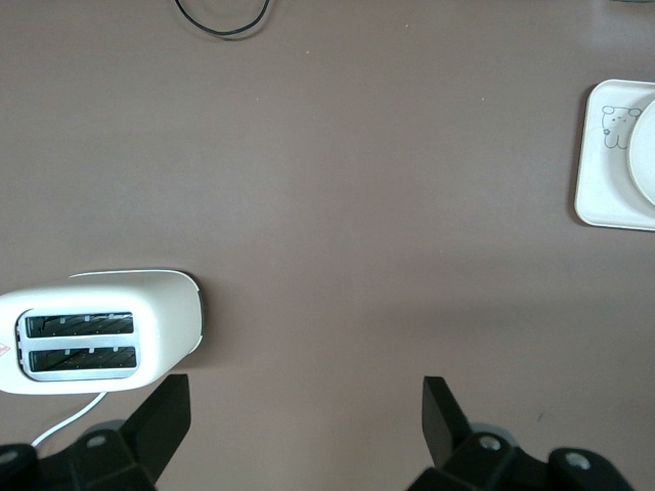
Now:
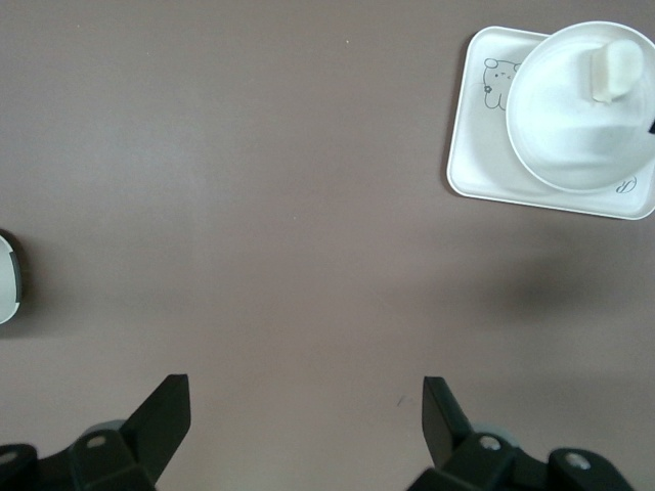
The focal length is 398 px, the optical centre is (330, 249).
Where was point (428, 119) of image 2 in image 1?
[555, 160]
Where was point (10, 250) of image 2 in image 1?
[197, 289]
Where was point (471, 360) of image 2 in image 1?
[605, 376]
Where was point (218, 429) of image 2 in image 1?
[372, 448]
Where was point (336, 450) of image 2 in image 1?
hidden
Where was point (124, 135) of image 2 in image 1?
[293, 186]
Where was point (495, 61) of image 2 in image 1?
[612, 108]
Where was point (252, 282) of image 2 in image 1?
[404, 310]
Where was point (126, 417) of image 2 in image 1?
[289, 439]
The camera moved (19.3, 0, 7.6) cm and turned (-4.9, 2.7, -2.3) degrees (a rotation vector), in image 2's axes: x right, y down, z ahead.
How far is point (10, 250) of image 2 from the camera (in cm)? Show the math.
In image 1: (197, 289)
Lens distortion: small
Corrected for the turn = (197, 289) rotated by (4.9, -2.7, 2.3) degrees = (176, 249)
Parallax in x = 176 - 10 = 166 px
Pixels from centre = 176 - 330 = -154 px
Depth = (focal length × move right - pixels from centre × move ahead) / parallax = (398 × 19.3 - (-154) × 7.6) / 166 = (7681.4 - (-1170.4)) / 166 = 8851.8 / 166 = 53.3 cm
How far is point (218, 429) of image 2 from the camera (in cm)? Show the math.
In image 1: (372, 448)
Lens distortion: small
Corrected for the turn = (372, 448) rotated by (4.9, -2.7, 2.3) degrees = (345, 408)
Parallax in x = 345 - 218 = 127 px
Pixels from centre = 345 - 330 = 15 px
Depth = (focal length × move right - pixels from centre × move ahead) / parallax = (398 × 19.3 - 15 × 7.6) / 127 = (7681.4 - 114) / 127 = 7567.4 / 127 = 59.6 cm
